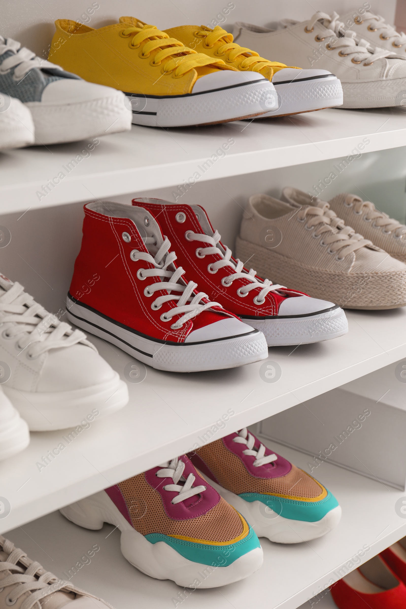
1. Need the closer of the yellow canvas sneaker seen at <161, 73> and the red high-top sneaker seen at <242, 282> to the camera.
The yellow canvas sneaker is closest.
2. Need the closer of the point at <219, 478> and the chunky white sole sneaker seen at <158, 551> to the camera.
The chunky white sole sneaker seen at <158, 551> is closest.
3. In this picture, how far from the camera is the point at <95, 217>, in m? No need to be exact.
I'd say 0.88 metres.
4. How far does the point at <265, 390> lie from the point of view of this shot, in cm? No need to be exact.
The depth is 83 centimetres.
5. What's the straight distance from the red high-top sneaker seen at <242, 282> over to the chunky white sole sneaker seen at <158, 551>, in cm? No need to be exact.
30 centimetres or so.
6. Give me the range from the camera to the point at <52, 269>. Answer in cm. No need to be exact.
Depth: 97 centimetres.
